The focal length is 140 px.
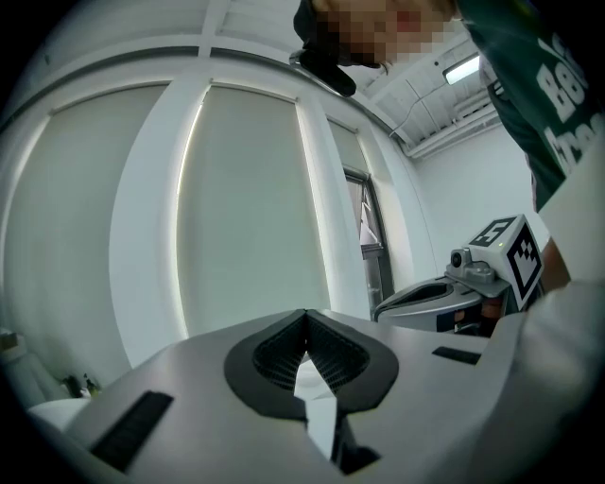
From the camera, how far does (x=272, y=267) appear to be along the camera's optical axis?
0.70 meters

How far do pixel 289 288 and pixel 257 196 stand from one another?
51.7 cm

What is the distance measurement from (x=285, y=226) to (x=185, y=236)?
487 mm

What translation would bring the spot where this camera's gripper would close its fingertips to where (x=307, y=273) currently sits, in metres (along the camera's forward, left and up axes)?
(0.669, -0.015, -0.128)

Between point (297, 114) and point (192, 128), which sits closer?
point (192, 128)

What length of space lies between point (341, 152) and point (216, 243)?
4.219 feet

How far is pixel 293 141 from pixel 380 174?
0.95 m

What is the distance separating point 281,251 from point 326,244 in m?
0.27

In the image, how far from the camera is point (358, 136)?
1.44 metres

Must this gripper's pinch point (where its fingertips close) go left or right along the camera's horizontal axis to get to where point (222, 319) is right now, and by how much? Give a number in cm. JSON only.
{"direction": "left", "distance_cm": 36.4}

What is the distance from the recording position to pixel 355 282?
69.1 cm

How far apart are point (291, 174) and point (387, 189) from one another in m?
1.00

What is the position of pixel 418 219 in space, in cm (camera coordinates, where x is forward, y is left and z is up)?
(138.0, -132.0, 24.6)

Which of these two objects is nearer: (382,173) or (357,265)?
(357,265)

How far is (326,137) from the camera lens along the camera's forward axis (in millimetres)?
819

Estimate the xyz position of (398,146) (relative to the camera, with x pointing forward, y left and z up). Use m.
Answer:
(1.773, -1.503, 1.511)

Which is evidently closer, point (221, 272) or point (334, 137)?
point (221, 272)

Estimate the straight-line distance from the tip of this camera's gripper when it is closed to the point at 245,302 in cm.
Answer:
60.8

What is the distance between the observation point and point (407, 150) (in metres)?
1.83

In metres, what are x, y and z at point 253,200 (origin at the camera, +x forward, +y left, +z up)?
(0.708, 0.260, 0.210)

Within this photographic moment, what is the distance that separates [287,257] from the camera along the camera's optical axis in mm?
742

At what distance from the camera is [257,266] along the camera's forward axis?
662mm

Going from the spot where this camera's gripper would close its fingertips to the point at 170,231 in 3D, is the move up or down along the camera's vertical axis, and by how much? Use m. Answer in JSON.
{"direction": "up", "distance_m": 0.095}

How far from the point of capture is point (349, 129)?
4.546 feet

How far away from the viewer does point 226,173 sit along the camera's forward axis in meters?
0.66
